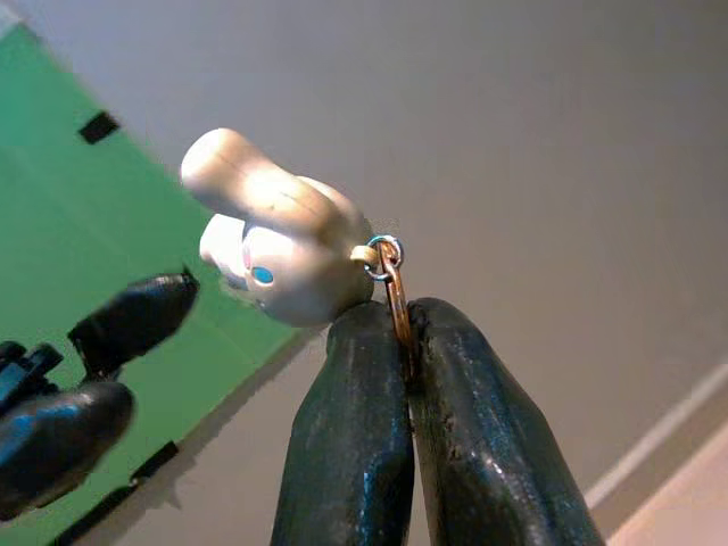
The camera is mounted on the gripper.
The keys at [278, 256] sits 9 cm from the camera.
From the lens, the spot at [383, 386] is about 6 cm away.
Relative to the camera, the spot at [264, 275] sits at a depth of 9 cm.
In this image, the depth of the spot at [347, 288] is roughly 9 cm.
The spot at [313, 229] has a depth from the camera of 8 cm.
